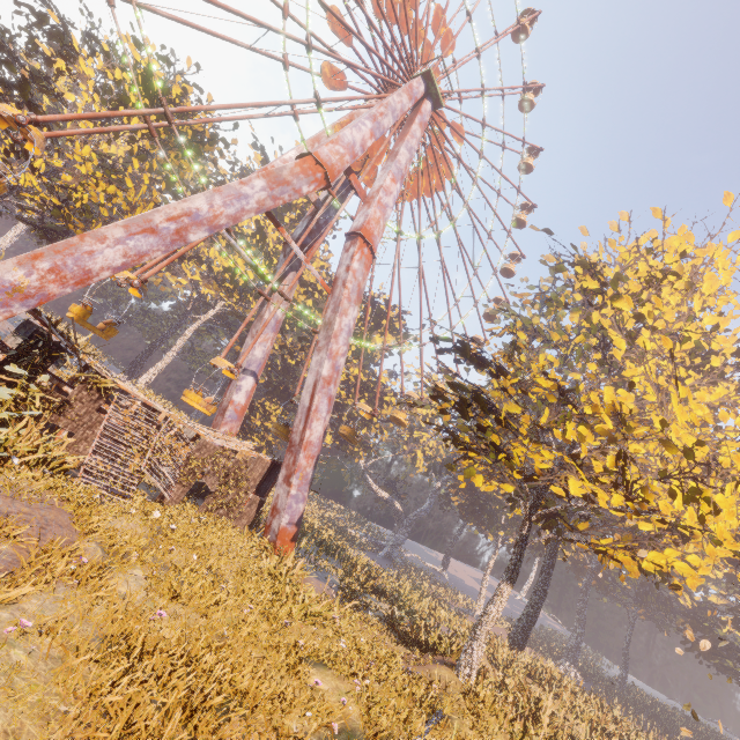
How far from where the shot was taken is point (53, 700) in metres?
4.66

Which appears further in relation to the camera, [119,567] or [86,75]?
[86,75]

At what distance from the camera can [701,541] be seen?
13.2 meters

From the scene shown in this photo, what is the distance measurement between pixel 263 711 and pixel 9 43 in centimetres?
2922

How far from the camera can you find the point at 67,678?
5.10m

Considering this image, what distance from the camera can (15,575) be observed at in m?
6.70

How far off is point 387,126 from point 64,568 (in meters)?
22.6

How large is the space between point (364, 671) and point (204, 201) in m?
15.7

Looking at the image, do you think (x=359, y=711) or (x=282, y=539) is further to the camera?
(x=282, y=539)

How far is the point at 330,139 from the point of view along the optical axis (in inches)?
690

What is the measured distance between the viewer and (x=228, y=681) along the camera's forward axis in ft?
24.1

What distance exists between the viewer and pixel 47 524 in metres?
8.49

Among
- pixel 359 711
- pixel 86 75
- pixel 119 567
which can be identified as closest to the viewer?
pixel 359 711

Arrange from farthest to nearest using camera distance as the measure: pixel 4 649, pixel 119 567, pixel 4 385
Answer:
pixel 4 385
pixel 119 567
pixel 4 649

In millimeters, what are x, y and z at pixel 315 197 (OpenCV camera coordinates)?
(-3414, -10745, 23000)

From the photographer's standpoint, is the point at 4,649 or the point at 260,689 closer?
the point at 4,649

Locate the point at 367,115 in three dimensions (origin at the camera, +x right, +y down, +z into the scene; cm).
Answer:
(-15, -1298, 1884)

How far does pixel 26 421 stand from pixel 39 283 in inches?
162

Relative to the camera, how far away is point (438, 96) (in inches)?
899

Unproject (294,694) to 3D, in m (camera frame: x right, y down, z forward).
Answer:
(-1.56, 6.70, 7.64)

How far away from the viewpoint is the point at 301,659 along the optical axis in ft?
29.8

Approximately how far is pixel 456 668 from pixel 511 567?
3.99 metres

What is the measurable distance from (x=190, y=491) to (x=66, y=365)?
1893 cm
